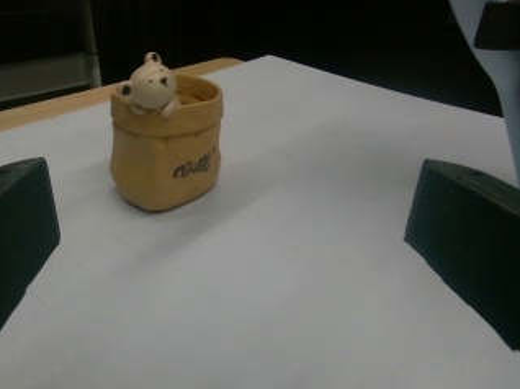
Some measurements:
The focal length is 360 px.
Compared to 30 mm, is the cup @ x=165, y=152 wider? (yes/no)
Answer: Yes.
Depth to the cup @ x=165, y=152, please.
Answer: 230 mm.
